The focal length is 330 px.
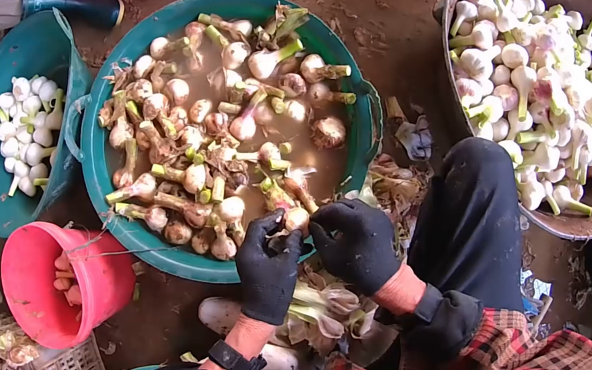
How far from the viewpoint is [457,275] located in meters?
0.387

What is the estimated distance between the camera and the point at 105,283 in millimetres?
544

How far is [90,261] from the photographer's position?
1.662ft

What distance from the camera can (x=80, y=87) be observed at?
1.826ft

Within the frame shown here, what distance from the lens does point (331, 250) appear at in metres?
0.341

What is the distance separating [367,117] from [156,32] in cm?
45.8

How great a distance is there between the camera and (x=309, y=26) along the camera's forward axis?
0.561m

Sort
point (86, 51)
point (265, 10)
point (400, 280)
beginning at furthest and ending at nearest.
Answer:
1. point (86, 51)
2. point (265, 10)
3. point (400, 280)

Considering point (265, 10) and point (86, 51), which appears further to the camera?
point (86, 51)

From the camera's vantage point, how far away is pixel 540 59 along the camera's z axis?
495 mm

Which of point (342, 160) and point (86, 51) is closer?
point (342, 160)

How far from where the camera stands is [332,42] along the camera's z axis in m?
0.543

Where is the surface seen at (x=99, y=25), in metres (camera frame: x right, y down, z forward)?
(-0.544, -0.440, 0.713)

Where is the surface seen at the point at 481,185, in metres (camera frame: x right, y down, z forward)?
(0.245, 0.003, 0.383)

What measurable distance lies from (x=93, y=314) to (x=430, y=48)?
95.7cm

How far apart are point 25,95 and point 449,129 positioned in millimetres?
1107

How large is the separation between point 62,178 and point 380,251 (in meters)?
0.639

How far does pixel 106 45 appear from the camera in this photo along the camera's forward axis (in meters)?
0.734

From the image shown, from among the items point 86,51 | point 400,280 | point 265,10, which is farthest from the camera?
point 86,51

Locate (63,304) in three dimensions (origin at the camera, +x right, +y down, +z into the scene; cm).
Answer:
(-54.1, 29.0, 59.3)

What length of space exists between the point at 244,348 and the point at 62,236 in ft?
1.348

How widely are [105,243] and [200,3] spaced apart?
536 millimetres
